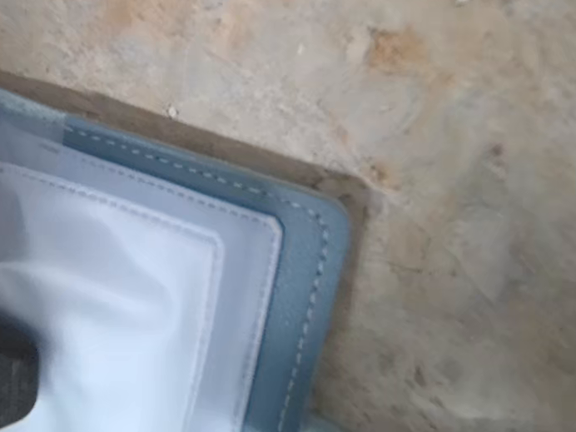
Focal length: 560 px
If I'm looking through this camera, how far away is point (429, 427)?
=> Point (429, 427) sits about 4.3 in away.
If I'm looking through this camera, how far away is point (351, 225)?
=> Point (351, 225) sits about 4.0 in away.
If I'm looking through this camera, how far away is point (280, 378)?
=> Point (280, 378) sits about 4.2 in away.
If I'm looking through this camera, how far away is point (435, 315)?
=> Point (435, 315) sits about 4.0 in away.
If I'm looking through this camera, how far away is point (70, 57)?
=> Point (70, 57) sits about 4.3 in away.
If I'm looking through this camera, how far away is point (553, 298)?
=> Point (553, 298) sits about 3.8 in away.
